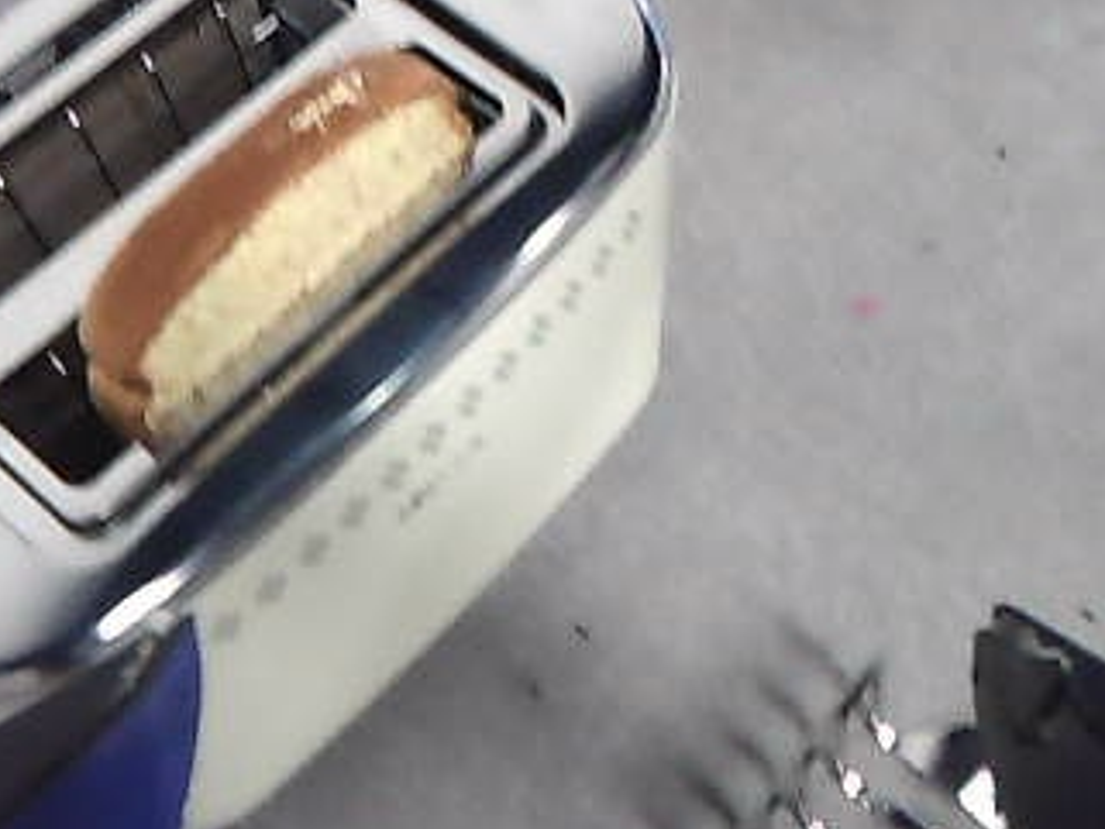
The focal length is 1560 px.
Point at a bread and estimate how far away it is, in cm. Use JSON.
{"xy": [283, 190], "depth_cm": 33.5}
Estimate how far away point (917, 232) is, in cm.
59.1
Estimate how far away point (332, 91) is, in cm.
34.6
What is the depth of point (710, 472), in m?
0.547
